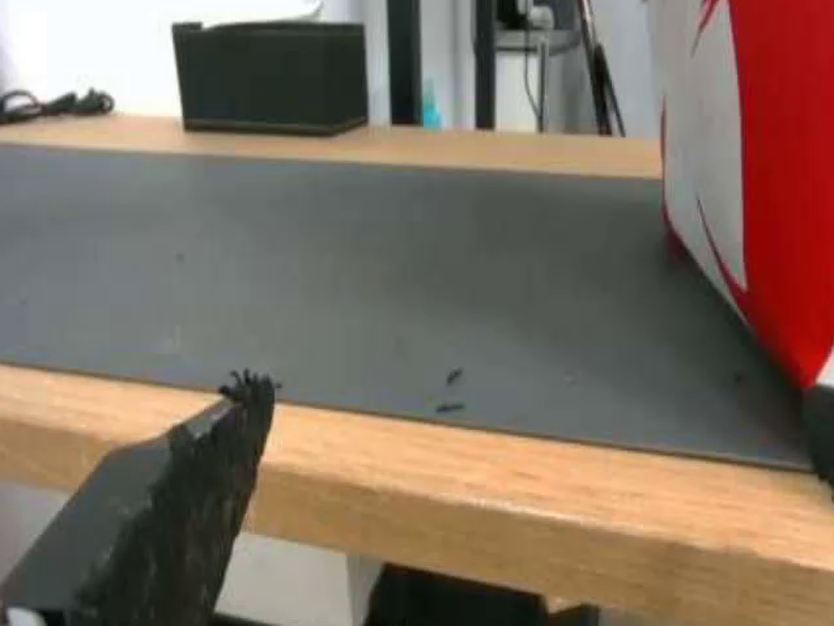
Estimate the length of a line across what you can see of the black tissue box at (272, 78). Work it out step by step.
True span ≈ 22.7 cm
Edges: (178, 78), (365, 78)
Apparent span = 365 − 178 = 187 px
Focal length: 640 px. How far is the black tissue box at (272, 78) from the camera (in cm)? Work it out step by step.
Depth = focal length × true span / apparent span = 640 × 22.7 / 187 = 77.7 cm
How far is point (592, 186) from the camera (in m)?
0.56
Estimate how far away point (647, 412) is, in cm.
24.8
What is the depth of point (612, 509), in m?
0.20
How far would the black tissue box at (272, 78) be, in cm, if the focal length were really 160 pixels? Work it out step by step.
Depth = focal length × true span / apparent span = 160 × 22.7 / 187 = 19.4 cm
